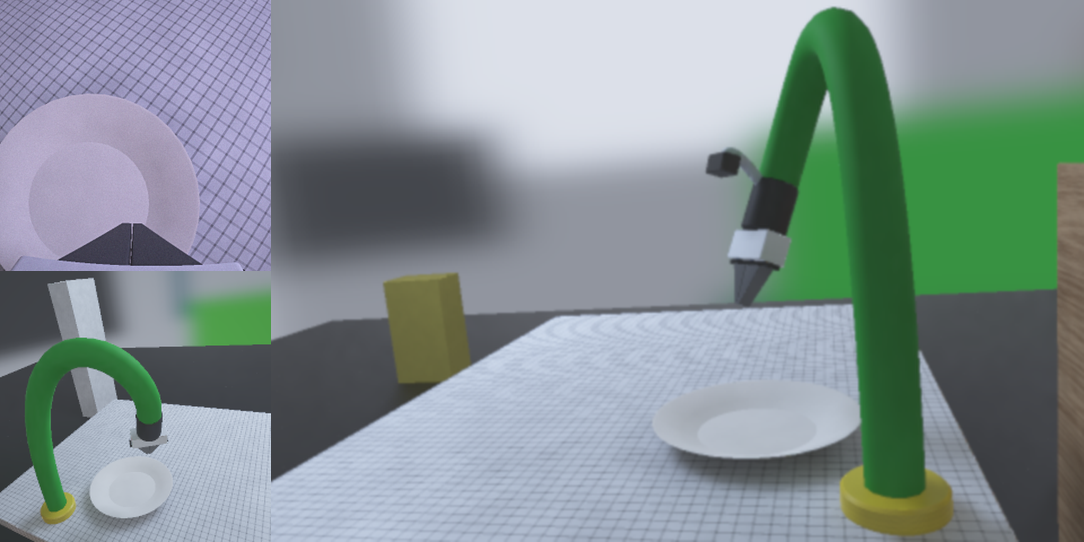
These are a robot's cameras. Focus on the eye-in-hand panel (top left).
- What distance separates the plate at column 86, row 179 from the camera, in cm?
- Its depth is about 28.2 cm.
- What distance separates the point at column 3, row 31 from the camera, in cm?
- Its depth is about 35.9 cm.
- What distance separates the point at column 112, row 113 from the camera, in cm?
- Its depth is about 28.9 cm.
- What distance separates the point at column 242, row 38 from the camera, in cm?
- Its depth is about 33.1 cm.
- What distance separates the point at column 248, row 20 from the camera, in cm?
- Its depth is about 34.0 cm.
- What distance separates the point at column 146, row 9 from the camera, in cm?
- Its depth is about 35.3 cm.
